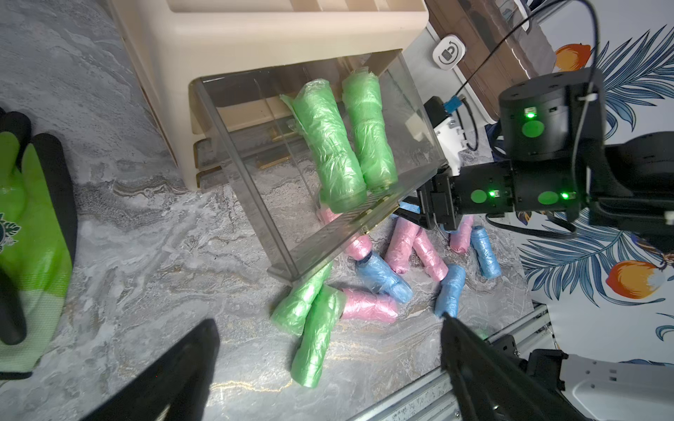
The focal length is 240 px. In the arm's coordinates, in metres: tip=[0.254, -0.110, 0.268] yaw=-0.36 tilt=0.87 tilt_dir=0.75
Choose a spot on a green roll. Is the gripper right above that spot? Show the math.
Green roll: pixel (328, 304)
Where the gripper would land: (239, 291)
Offset right in the picture: about 0.115 m
Offset up in the picture: about -0.018 m
Picture right, in the arm's axes = (cos(yaw), sin(yaw)) = (cos(-0.36), sin(-0.36)) = (0.936, -0.352)
Picture up, in the arm's axes = (-sin(yaw), cos(yaw)) = (0.352, 0.936)
Move = offset right * picture right + offset up * picture up = 0.115 * (0.936, -0.352) + (-0.018) * (0.352, 0.936) = (0.101, -0.057) m
Target = tip + move = (0.254, -0.110) + (0.101, -0.057) = (0.355, -0.167) m
Length of the move = sqrt(0.101^2 + (-0.057)^2) = 0.116 m
Lined up (within 0.02 m)? 0.116 >= 0.02, so no
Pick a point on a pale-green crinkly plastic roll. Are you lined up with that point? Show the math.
Pale-green crinkly plastic roll: pixel (361, 95)
Where the gripper would land: (239, 291)
Offset right in the picture: about 0.067 m
Offset up in the picture: about 0.177 m
Picture right, in the arm's axes = (cos(yaw), sin(yaw)) = (cos(-0.36), sin(-0.36)) = (0.936, -0.352)
Picture up, in the arm's axes = (-sin(yaw), cos(yaw)) = (0.352, 0.936)
Move = offset right * picture right + offset up * picture up = 0.067 * (0.936, -0.352) + 0.177 * (0.352, 0.936) = (0.125, 0.142) m
Target = tip + move = (0.254, -0.110) + (0.125, 0.142) = (0.379, 0.032) m
Length of the move = sqrt(0.125^2 + 0.142^2) = 0.189 m
Lined up (within 0.02 m)? 0.189 >= 0.02, so no
